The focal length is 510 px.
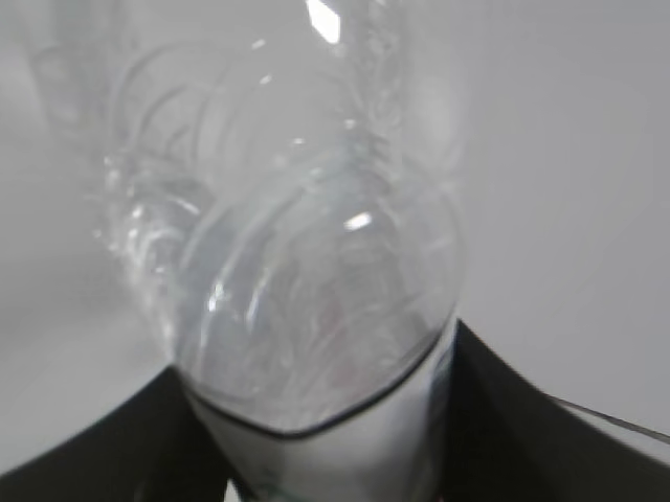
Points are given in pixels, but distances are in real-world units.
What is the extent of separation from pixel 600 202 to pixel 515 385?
0.231 meters

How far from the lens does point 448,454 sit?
0.096 m

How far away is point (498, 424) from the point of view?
0.073 m

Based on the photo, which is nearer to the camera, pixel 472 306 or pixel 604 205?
pixel 604 205

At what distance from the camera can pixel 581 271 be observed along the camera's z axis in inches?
11.35

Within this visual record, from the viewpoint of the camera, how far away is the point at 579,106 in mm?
282

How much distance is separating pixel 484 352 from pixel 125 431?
0.061 meters

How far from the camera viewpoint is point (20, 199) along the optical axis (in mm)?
220

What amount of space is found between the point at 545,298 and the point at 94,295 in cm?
24.6

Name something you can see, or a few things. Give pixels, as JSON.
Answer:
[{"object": "bottle", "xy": [315, 283]}]

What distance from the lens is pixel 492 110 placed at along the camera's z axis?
0.304m

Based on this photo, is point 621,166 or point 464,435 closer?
point 464,435

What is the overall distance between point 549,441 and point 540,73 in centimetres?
26.4

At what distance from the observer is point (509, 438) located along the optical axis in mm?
69

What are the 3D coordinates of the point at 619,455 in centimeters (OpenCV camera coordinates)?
(3.5, 2.8, 6.5)

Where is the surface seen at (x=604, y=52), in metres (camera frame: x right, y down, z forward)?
(0.141, -0.095, 0.274)

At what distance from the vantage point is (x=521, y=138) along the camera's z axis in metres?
0.298

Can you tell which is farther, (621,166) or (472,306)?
(472,306)
